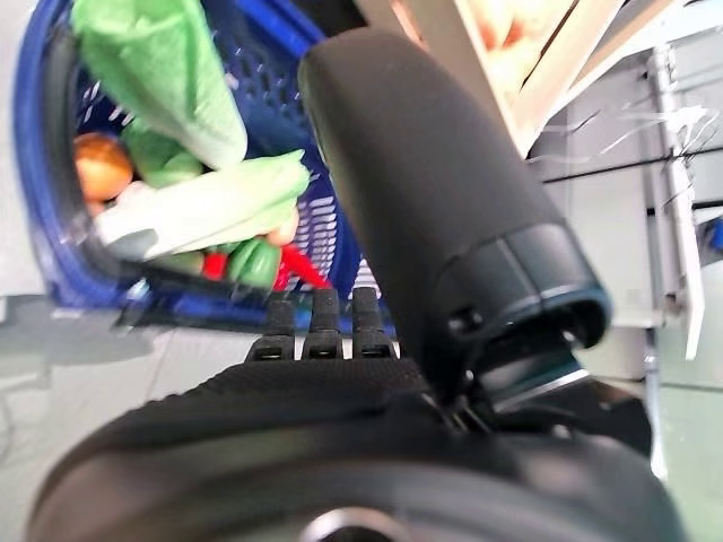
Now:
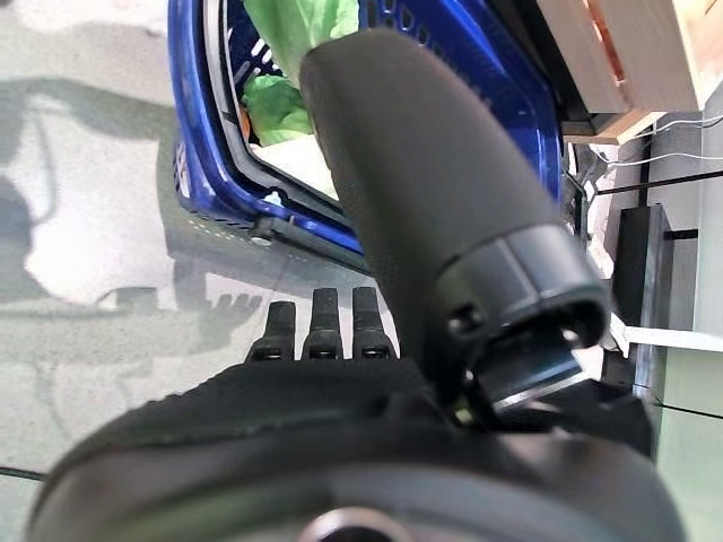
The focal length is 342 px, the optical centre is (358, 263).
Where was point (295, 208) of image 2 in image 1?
[158, 291]
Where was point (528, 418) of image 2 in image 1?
on the gripper
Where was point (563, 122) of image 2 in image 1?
hidden
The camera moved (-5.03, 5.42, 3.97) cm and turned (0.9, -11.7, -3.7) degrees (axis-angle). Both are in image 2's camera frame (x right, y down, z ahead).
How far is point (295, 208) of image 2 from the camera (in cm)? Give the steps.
In image 1: (158, 291)
Lens distortion: small
Without the rotation = (158, 291) rotated by (-0.9, 11.7, 3.7) degrees = (241, 284)
Shift in y = 284 - 208 = 76 px
Pixels from centre = 284 - 263 = 21 px
Depth = (focal length * move down - pixels from centre * move ahead) / shift = (342 * 5.42 - 21 * 3.97) / 76 = (1853.64 - 83.37) / 76 = 1770.27 / 76 = 23.3 cm
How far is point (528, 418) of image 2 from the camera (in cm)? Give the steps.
In image 1: it moves with the camera, so can't triangulate
Depth: about 5.6 cm
